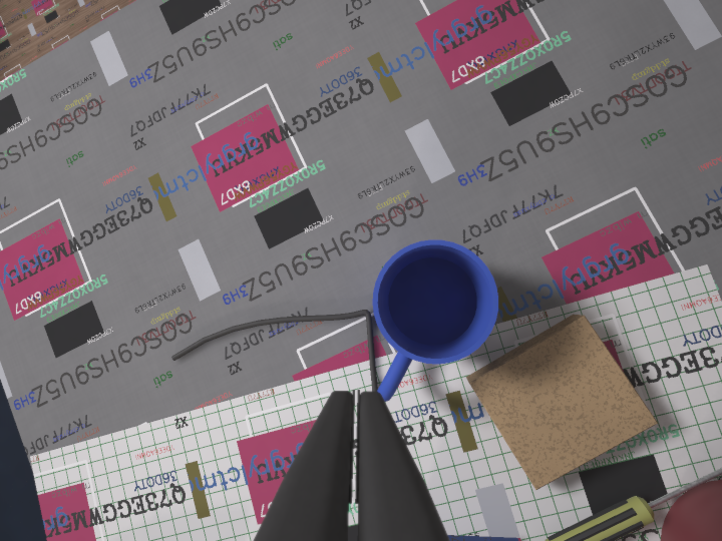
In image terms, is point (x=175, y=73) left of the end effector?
Yes.
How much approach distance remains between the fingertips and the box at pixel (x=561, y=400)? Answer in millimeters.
Around 111 mm.
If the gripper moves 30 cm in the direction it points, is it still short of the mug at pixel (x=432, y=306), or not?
No.
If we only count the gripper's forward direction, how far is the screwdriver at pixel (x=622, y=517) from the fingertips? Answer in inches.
Around 2.9 in.
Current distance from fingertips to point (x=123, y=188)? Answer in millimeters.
Around 326 mm.
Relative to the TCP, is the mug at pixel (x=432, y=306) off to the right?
Yes.
